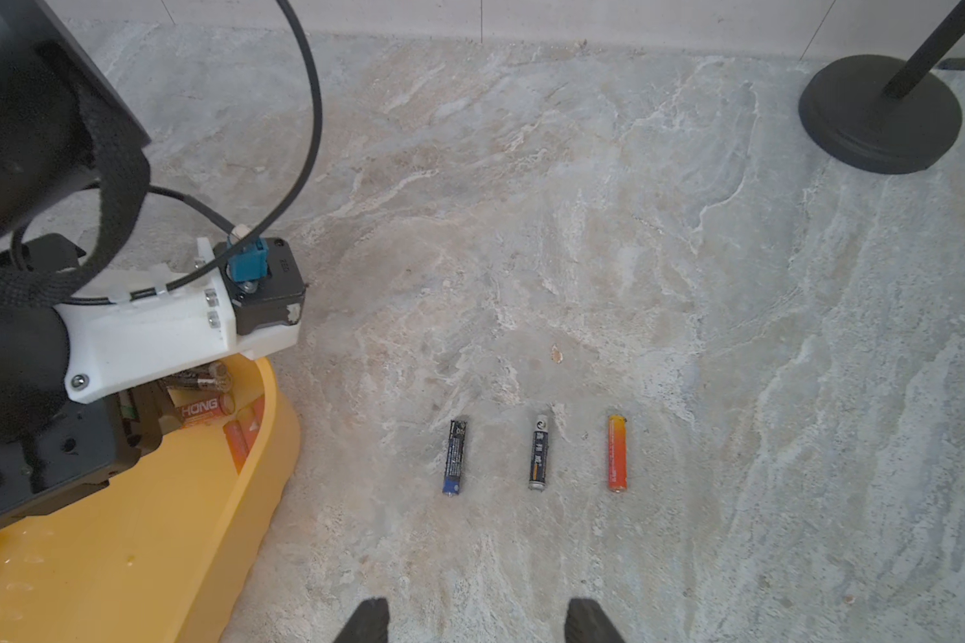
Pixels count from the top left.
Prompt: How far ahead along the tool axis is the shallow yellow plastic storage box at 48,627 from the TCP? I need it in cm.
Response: 9.3 centimeters

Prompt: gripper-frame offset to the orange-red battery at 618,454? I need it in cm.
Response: right by 8.3 centimeters, down by 7.3 centimeters, forward by 15.0 centimeters

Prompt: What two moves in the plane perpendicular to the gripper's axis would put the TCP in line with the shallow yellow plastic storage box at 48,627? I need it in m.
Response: left by 0.242 meters, down by 0.143 meters

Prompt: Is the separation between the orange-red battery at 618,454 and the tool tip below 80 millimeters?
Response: no

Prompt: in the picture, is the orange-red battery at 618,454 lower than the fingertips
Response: no

